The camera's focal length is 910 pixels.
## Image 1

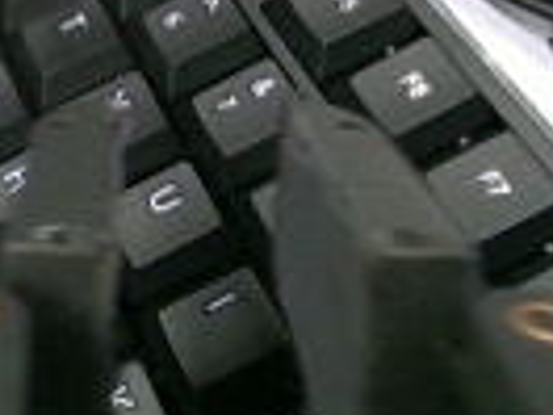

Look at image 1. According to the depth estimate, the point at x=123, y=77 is 14 centimetres from the camera.
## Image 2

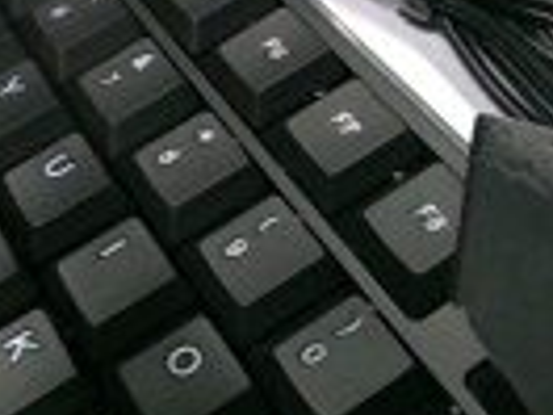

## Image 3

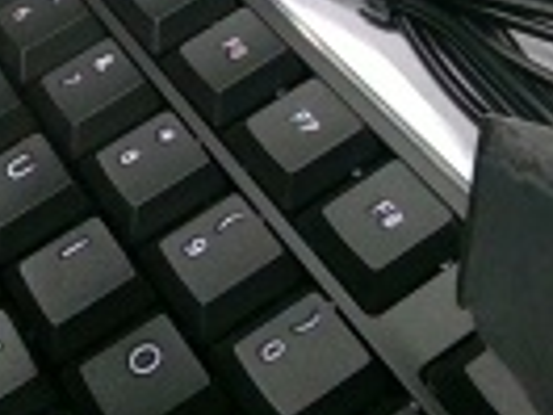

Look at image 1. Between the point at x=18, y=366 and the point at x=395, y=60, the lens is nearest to the point at x=18, y=366.
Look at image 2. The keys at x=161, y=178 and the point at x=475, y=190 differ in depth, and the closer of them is the point at x=475, y=190.
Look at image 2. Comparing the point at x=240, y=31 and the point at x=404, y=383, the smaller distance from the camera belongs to the point at x=404, y=383.
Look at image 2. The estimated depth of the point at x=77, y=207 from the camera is 14 centimetres.
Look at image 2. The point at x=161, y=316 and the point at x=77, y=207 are 2 centimetres apart.
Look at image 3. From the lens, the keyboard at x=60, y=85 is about 15 centimetres away.
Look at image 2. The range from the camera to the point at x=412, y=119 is 14 centimetres.
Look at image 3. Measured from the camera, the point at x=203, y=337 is 13 centimetres away.
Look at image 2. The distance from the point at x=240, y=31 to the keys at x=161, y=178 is 3 centimetres.
